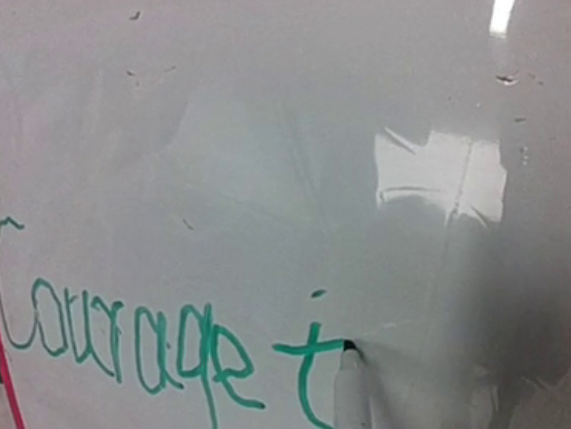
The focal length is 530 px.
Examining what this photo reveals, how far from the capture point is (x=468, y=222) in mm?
114

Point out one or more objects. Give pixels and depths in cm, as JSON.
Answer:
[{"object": "green writing", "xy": [138, 352], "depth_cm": 17.0}]

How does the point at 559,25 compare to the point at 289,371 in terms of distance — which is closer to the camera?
the point at 559,25

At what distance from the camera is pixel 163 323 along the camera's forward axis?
0.161 meters

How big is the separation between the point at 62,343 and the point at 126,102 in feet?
0.321

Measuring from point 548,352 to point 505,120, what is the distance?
55mm

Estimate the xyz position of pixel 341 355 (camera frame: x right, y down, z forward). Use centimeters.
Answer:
(1.5, 3.7, 13.6)

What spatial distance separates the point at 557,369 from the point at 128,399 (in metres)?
0.143

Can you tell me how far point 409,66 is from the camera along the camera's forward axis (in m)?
0.113

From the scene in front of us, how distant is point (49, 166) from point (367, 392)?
127 mm

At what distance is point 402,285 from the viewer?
0.408 feet

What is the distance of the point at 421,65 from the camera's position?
11.2cm

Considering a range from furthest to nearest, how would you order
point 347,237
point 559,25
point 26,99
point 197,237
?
point 26,99 > point 197,237 > point 347,237 > point 559,25

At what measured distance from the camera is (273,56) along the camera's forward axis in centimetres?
12.7

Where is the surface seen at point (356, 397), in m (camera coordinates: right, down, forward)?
(0.016, 0.042, 0.117)

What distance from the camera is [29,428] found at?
218mm

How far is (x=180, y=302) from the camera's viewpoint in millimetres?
156

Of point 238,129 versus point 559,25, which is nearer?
point 559,25
